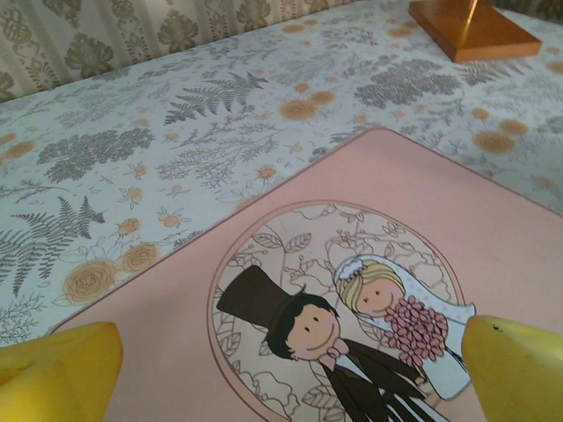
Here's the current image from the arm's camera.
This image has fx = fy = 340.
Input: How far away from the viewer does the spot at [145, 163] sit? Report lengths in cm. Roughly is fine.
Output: 37 centimetres.
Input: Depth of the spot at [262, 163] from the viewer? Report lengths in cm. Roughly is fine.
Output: 36 centimetres.
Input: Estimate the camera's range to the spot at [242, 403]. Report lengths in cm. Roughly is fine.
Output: 13 centimetres.
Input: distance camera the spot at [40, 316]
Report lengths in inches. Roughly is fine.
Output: 10 inches.
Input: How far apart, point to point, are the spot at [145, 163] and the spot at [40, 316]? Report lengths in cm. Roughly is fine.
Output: 18 centimetres.
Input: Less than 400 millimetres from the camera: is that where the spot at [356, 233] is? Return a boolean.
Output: True
